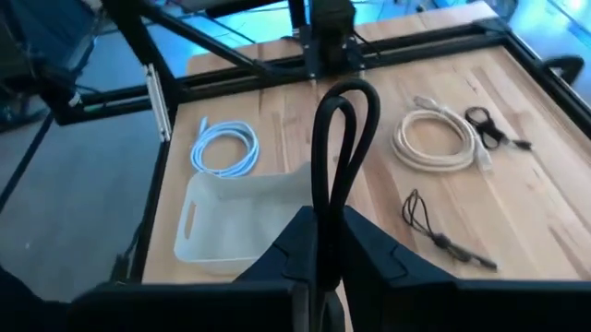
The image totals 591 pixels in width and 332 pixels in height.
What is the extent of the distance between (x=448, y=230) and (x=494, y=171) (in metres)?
0.13

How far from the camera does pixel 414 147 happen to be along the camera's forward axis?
1.704ft

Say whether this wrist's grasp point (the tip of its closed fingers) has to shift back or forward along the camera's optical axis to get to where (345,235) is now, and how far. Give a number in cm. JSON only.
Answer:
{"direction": "back", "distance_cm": 2.4}

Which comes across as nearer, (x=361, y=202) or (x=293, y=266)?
(x=293, y=266)

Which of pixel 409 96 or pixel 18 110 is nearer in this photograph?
pixel 409 96

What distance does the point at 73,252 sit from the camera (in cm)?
149.9

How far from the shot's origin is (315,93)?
0.64 metres

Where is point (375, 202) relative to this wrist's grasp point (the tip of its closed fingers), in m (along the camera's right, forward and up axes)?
(0.106, 0.360, -0.038)

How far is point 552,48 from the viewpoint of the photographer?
1933 millimetres

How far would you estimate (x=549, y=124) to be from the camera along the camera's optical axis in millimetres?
507

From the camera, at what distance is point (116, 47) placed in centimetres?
272.8

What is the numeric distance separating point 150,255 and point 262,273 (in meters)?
0.48

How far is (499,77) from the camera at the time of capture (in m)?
0.59

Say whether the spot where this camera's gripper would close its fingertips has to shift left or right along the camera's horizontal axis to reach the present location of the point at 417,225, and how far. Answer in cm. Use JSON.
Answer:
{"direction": "right", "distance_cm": 16.0}

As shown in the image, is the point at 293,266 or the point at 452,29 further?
the point at 452,29

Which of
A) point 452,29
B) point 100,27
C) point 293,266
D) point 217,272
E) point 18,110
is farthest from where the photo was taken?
point 100,27

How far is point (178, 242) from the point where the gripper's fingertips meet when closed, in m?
0.33

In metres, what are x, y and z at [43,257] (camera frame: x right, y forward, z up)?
(-1.308, 1.507, -0.466)

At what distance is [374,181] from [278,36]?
0.51m

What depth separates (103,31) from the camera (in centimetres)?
290.6

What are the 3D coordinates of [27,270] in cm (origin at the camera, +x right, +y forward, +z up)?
(-136.0, 147.4, -51.9)

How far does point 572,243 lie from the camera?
0.39 meters

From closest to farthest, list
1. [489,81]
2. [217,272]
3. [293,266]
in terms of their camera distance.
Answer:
1. [293,266]
2. [217,272]
3. [489,81]

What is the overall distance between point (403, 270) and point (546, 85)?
2.227ft

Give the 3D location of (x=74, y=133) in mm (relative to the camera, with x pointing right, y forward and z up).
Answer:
(-1589, 2078, 231)

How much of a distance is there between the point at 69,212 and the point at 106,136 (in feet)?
1.86

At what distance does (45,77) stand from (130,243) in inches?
16.33
